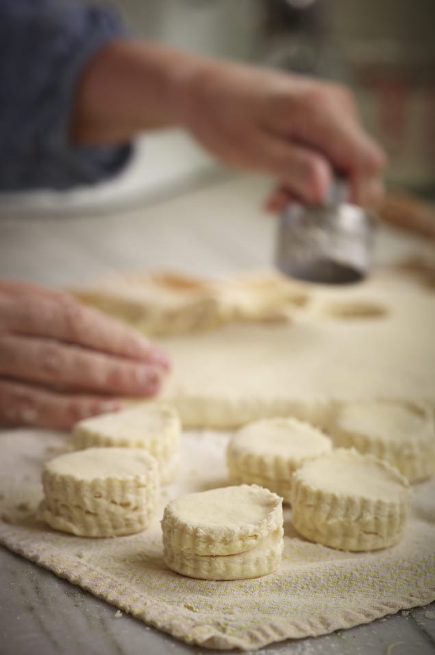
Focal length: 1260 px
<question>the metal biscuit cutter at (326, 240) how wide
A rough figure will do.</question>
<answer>Close to 7 cm.</answer>
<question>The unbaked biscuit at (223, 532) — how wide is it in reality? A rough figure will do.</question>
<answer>About 6 cm across.</answer>
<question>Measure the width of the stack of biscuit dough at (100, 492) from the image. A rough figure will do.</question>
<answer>The stack of biscuit dough at (100, 492): about 6 cm.</answer>
